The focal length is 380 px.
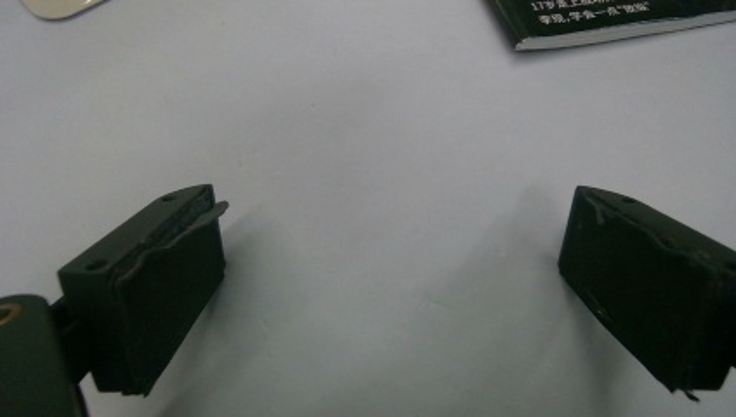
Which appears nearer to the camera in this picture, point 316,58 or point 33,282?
point 33,282

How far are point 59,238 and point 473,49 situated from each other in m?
0.140

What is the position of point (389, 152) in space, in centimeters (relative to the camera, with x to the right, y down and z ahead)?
(0.6, -1.7, 11.4)

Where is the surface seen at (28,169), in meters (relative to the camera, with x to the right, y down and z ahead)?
(-0.100, -0.012, 0.110)

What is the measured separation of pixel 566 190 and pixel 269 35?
0.110 metres

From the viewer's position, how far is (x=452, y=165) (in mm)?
113

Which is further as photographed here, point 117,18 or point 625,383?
point 117,18

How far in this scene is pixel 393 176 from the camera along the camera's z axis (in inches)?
4.38

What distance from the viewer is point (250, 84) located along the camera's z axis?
12.3 cm

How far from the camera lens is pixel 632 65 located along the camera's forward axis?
12.9 centimetres

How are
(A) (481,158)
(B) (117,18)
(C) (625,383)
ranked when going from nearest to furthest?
(C) (625,383) < (A) (481,158) < (B) (117,18)

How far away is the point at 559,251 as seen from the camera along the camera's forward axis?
0.103m

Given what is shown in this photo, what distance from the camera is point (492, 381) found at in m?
0.090

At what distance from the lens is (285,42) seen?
131 mm

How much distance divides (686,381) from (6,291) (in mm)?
150

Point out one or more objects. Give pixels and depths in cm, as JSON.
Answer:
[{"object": "magazine", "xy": [608, 21], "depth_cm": 13.0}]

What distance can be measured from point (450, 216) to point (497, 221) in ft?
0.043

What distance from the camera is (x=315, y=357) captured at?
92mm
